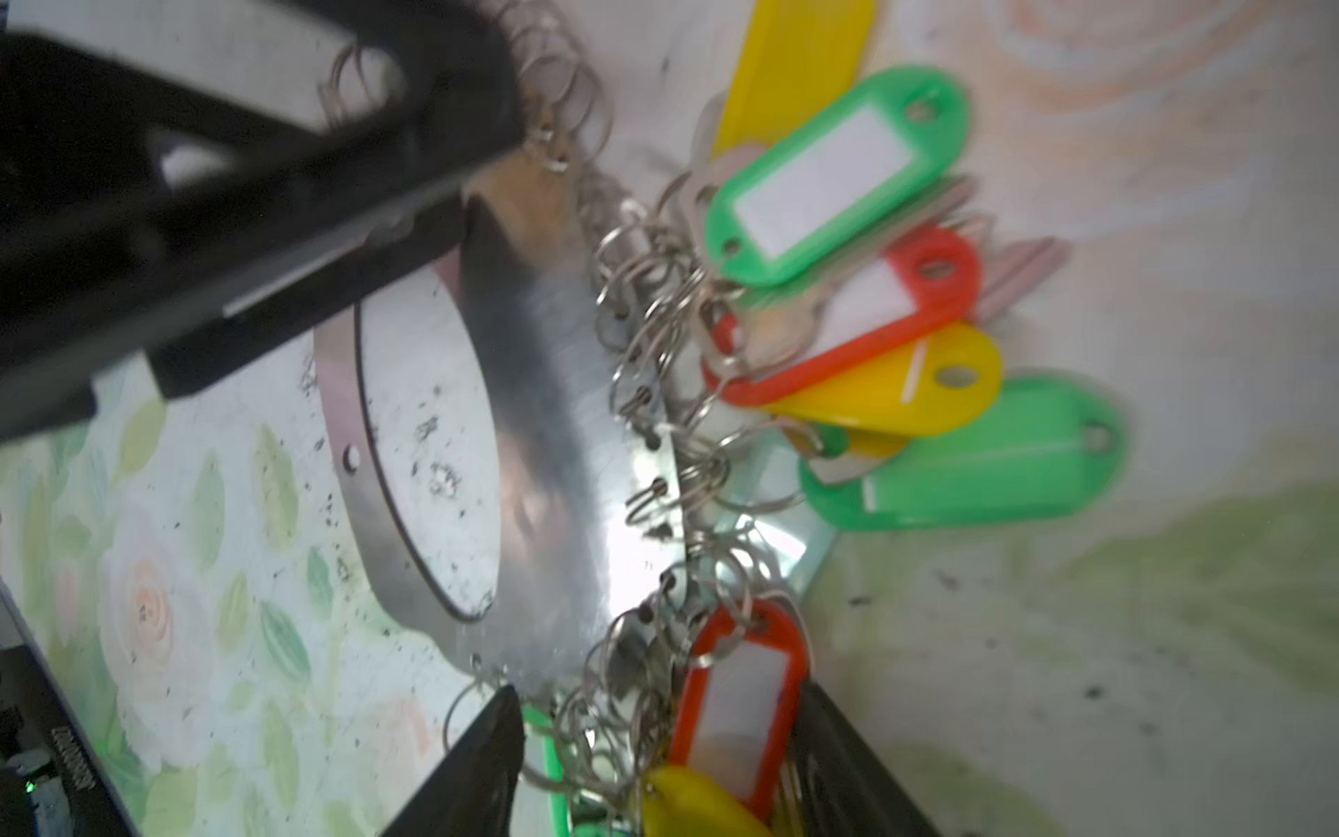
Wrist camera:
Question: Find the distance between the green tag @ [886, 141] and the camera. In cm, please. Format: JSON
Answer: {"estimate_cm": 8.5}

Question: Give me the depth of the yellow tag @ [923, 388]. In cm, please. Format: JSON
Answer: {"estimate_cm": 8.1}

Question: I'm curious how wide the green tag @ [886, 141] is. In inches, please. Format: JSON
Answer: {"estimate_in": 0.9}

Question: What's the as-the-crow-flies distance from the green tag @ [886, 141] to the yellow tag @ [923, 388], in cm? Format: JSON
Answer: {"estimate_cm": 4.3}

